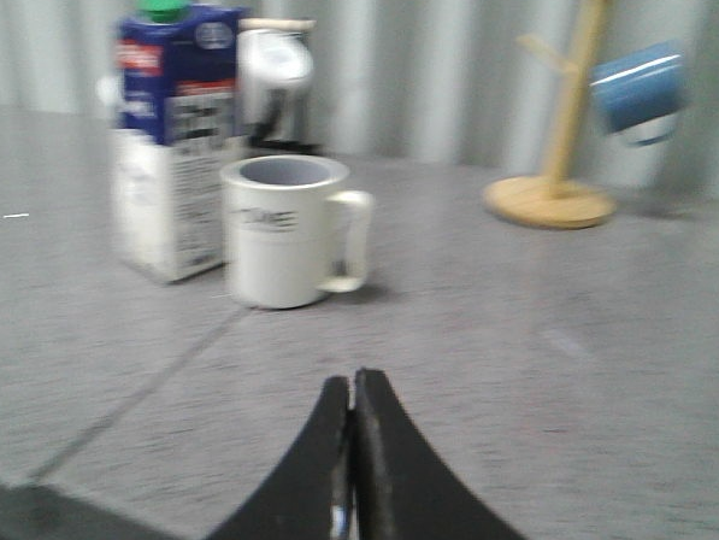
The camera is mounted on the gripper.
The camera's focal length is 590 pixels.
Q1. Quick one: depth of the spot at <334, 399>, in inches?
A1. 4.0 in.

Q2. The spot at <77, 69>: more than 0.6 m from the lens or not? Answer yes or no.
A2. Yes.

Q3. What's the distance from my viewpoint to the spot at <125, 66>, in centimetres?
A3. 42.2 cm.

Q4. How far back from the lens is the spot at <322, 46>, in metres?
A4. 0.812 m.

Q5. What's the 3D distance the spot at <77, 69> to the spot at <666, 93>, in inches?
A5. 35.6 in.

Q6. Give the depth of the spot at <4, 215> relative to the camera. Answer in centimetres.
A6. 59.8 cm.

